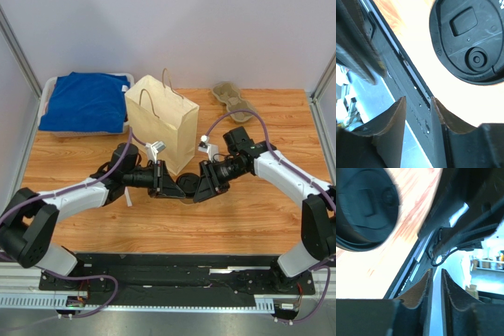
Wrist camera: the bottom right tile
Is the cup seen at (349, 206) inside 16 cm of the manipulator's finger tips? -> Yes.
